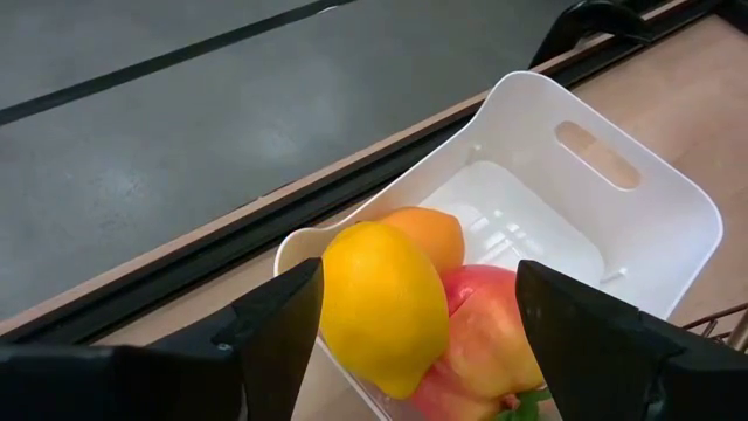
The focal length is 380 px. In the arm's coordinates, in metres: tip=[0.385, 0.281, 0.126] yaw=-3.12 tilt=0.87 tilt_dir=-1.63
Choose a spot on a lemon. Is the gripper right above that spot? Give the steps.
Lemon: at (380, 305)
Spot straight below the gripper: (398, 308)
Gap right in the picture: about -0.007 m
Gap up in the picture: about 0.001 m
Picture right, in the arm's axes = (cos(yaw), sin(yaw)) = (cos(-3.12), sin(-3.12)) = (-1.000, -0.022)
Picture up, in the arm's axes = (-sin(yaw), cos(yaw)) = (0.022, -1.000)
Move = gap right * picture right + gap up * picture up = -0.007 * (-1.000, -0.022) + 0.001 * (0.022, -1.000) = (0.007, -0.001) m
Target = tip + move = (0.385, 0.281) + (0.007, -0.001) = (0.392, 0.280) m
Length of the move = sqrt(0.007^2 + (-0.001)^2) = 0.007 m
Lined up (within 0.02 m)? 0.007 < 0.02, so yes
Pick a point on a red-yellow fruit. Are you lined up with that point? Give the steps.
Red-yellow fruit: at (491, 339)
Spot straight below the gripper: (398, 308)
Gap right in the picture: about 0.043 m
Gap up in the picture: about -0.004 m
Picture right, in the arm's axes = (cos(yaw), sin(yaw)) = (cos(-3.12), sin(-3.12)) = (-1.000, -0.022)
Picture up, in the arm's axes = (-sin(yaw), cos(yaw)) = (0.022, -1.000)
Move = gap right * picture right + gap up * picture up = 0.043 * (-1.000, -0.022) + (-0.004) * (0.022, -1.000) = (-0.043, 0.003) m
Target = tip + move = (0.385, 0.281) + (-0.043, 0.003) = (0.342, 0.284) m
Length of the move = sqrt((-0.043)^2 + 0.003^2) = 0.043 m
Lined up (within 0.02 m)? 0.043 >= 0.02, so no
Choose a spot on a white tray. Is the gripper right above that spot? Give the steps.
White tray: at (655, 222)
Spot straight below the gripper: (398, 308)
Gap right in the picture: about 0.159 m
Gap up in the picture: about 0.067 m
Picture right, in the arm's axes = (cos(yaw), sin(yaw)) = (cos(-3.12), sin(-3.12)) = (-1.000, -0.022)
Picture up, in the arm's axes = (-sin(yaw), cos(yaw)) = (0.022, -1.000)
Move = gap right * picture right + gap up * picture up = 0.159 * (-1.000, -0.022) + 0.067 * (0.022, -1.000) = (-0.158, -0.070) m
Target = tip + move = (0.385, 0.281) + (-0.158, -0.070) = (0.227, 0.211) m
Length of the move = sqrt((-0.158)^2 + (-0.070)^2) = 0.173 m
Lined up (within 0.02 m)? 0.173 >= 0.02, so no
